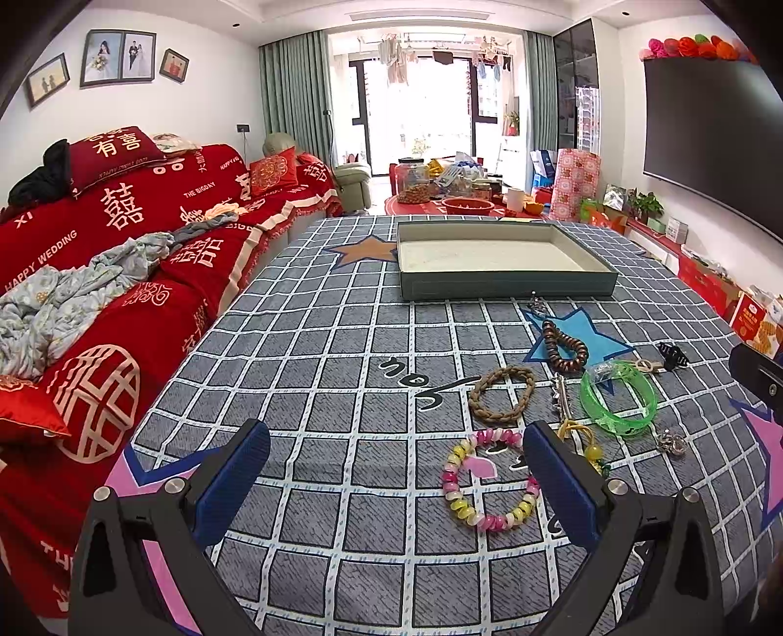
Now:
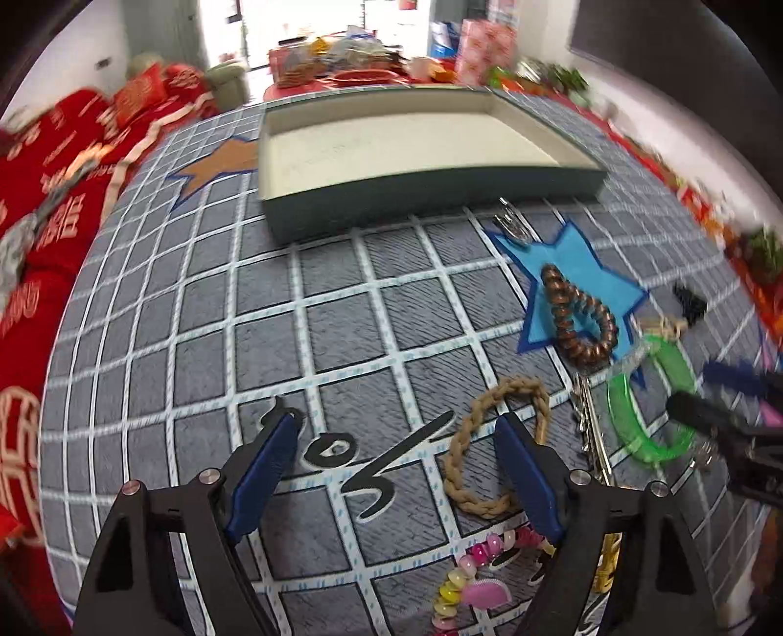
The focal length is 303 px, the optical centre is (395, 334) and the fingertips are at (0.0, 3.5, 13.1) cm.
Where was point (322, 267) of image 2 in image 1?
[426, 313]
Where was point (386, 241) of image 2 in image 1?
[463, 307]
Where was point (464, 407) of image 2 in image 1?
[486, 375]
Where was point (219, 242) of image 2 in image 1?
[367, 292]
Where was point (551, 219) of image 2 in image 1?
[567, 306]
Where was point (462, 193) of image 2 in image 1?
[514, 288]
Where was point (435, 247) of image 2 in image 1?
[489, 313]
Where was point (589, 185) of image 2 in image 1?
[602, 285]
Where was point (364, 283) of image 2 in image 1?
[447, 322]
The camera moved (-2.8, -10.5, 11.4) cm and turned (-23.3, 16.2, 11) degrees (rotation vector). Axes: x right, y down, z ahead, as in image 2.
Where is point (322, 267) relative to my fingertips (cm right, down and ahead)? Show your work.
Match in image 1: (426, 313)
Lens distortion: small
Without the rotation = (426, 313) rotated by (23.3, -16.2, -11) degrees = (319, 179)
Disparity in y = 179 − 267 = -88 px
Pixels from centre = 179 − 334 = -155 px
Depth = (focal length × move down − pixels from centre × move ahead) / disparity = (303 × (-10.5) − (-155) × 11.4) / (-88) = (-3181.5 − (-1767)) / (-88) = -1414.5 / (-88) = 16.1 cm
Right of the camera ≈ -4.0 cm
Down from the camera ≈ -3.7 cm
Offset = (right, down, depth) − fingertips = (-4.0, -3.7, 16.1) − (0.0, 3.5, 13.1) = (-4.0, -7.2, 3.0) cm
Is that point where the fingertips would close? no
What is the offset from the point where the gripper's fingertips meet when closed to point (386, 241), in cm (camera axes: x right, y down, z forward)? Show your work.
Match in image 1: (463, 307)
Lens distortion: small
Without the rotation = (463, 307) rotated by (23.3, -16.2, -11) degrees = (359, 166)
Disparity in y = 166 − 241 = -75 px
Pixels from centre = 166 − 334 = -168 px
Depth = (focal length × move down − pixels from centre × move ahead) / disparity = (303 × (-10.5) − (-168) × 11.4) / (-75) = (-3181.5 − (-1915.2)) / (-75) = -1266.3 / (-75) = 16.9 cm
Right of the camera ≈ -0.5 cm
Down from the camera ≈ -5.4 cm
Offset = (right, down, depth) − fingertips = (-0.5, -5.4, 16.9) − (0.0, 3.5, 13.1) = (-0.5, -8.9, 3.8) cm
Is that point where the fingertips would close? no
